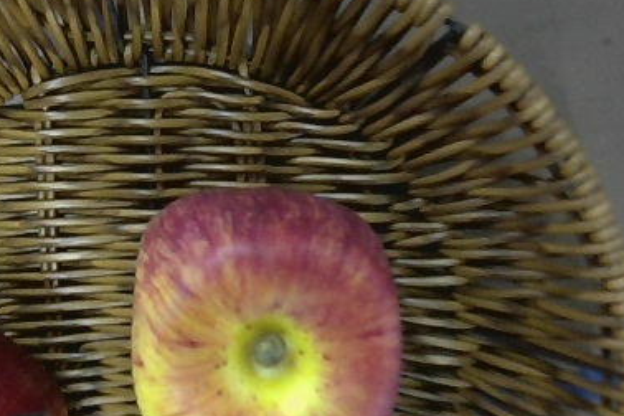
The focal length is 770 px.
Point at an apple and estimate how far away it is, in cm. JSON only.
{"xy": [269, 335], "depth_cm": 16.8}
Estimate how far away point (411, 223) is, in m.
0.23
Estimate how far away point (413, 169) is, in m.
0.22
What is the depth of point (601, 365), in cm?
19.8
